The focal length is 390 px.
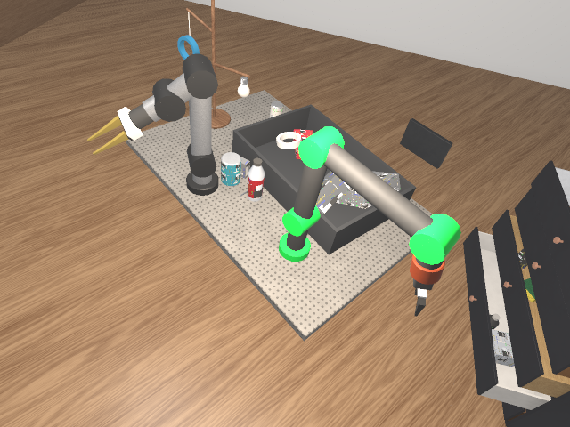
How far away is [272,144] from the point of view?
165.0 cm

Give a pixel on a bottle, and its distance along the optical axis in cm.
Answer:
(256,181), 133.9 cm

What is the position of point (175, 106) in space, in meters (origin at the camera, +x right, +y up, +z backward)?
(-0.321, 0.316, -1.135)

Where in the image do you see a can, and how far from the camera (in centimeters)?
(231, 169), 138.6 centimeters

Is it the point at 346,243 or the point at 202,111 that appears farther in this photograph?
the point at 346,243

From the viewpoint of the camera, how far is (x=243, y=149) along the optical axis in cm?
148.5

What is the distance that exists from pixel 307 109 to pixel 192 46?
1.735ft

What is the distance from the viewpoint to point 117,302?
191.1cm

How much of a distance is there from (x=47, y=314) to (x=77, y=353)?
265 mm

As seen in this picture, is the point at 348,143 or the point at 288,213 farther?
the point at 348,143

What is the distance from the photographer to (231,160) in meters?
1.385

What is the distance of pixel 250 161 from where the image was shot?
1475 mm

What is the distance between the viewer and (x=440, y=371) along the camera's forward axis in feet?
6.154

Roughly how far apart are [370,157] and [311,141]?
650 millimetres

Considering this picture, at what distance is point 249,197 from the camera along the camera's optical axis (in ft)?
4.623

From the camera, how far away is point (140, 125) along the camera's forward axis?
116.3cm

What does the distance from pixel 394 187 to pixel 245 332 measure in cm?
102.5

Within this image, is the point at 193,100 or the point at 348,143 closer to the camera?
the point at 193,100

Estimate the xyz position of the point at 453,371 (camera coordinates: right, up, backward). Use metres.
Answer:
(0.825, -0.773, -1.884)
